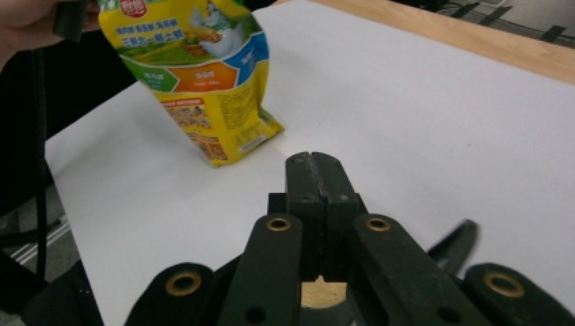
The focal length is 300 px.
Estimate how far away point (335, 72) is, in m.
0.41
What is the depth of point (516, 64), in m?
0.36
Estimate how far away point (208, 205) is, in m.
0.33
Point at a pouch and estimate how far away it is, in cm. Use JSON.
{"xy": [197, 75], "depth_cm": 26.7}
